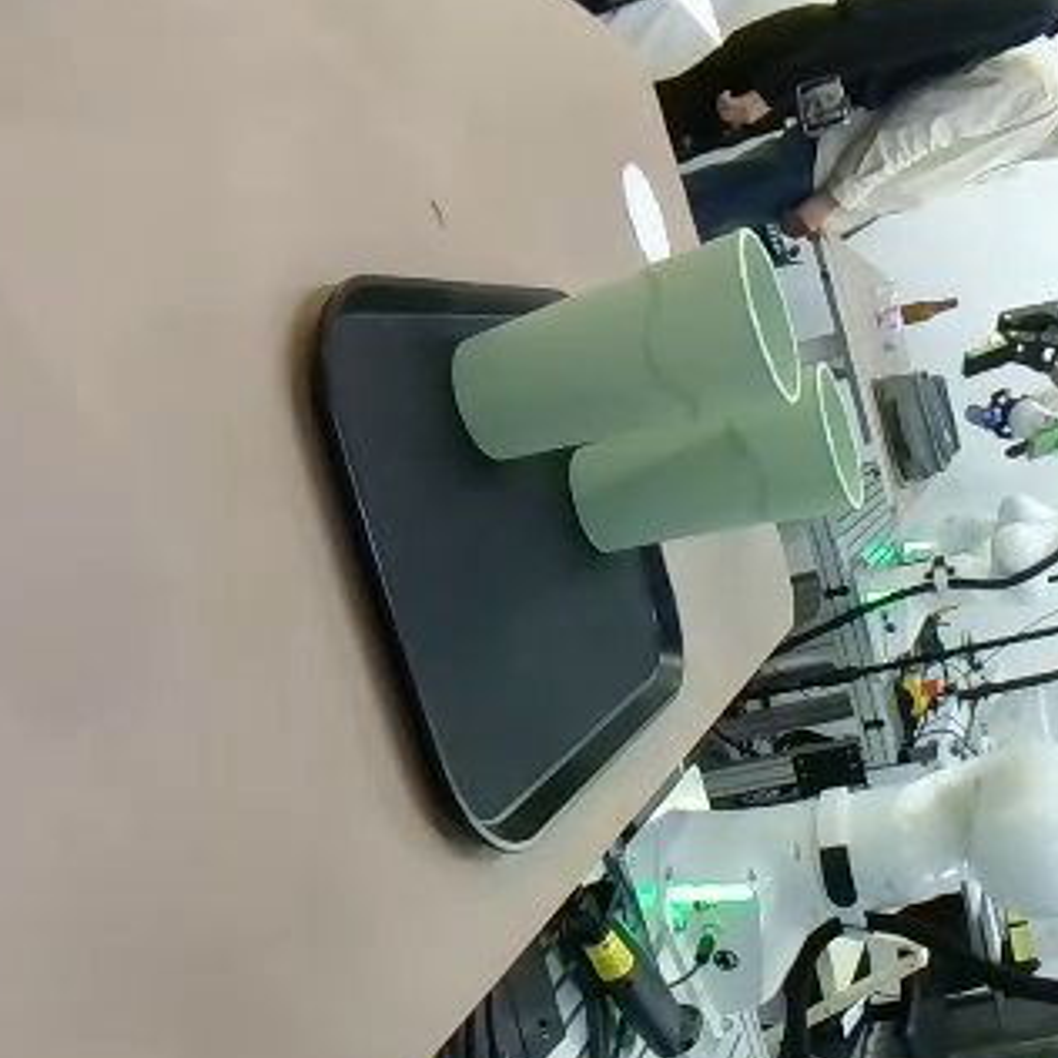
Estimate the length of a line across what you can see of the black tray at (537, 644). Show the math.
True size ≈ 26.8 cm
Edge pixels: (414, 283), (587, 782)
Size in the image = √((587 - 414)² + (782 - 283)²) = 528 px
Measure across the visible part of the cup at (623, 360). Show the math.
True size ≈ 7.2 cm
Edge pixels: (604, 284), (641, 431)
Size in the image = √((641 - 604)² + (431 - 284)²) = 152 px
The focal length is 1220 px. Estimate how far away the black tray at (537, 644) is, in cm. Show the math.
Distance from the camera = focal length · true size / size in the image = 1220 · 26.8 / 528 = 61.9 cm
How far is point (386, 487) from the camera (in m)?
0.50
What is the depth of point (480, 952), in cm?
50.3
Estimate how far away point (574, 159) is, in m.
0.85
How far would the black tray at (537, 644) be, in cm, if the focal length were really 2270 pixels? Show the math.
Distance from the camera = focal length · true size / size in the image = 2270 · 26.8 / 528 = 115.2 cm
